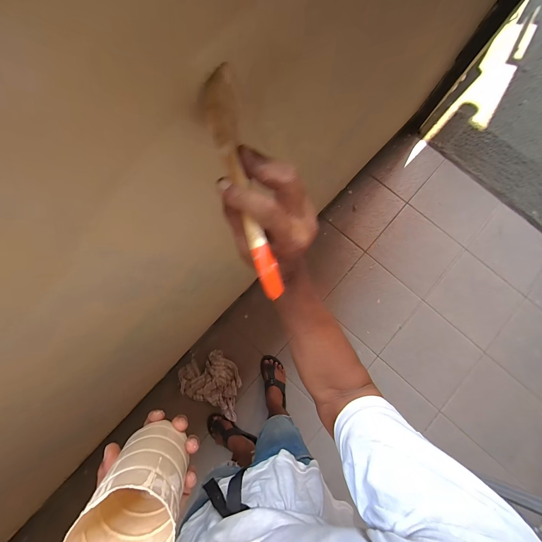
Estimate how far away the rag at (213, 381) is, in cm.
129.4
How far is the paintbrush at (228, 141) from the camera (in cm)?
22.7
